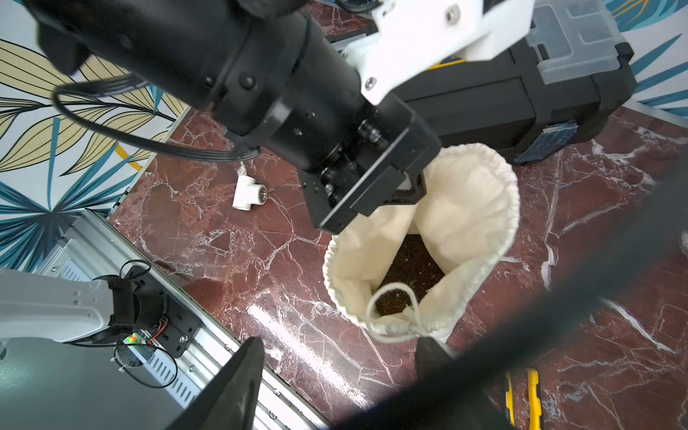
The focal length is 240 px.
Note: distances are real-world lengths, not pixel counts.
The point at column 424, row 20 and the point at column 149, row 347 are 623 mm apart.
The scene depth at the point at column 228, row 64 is 85 mm.
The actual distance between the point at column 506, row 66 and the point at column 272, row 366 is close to 546 mm.
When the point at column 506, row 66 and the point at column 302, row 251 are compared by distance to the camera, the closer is the point at column 506, row 66.
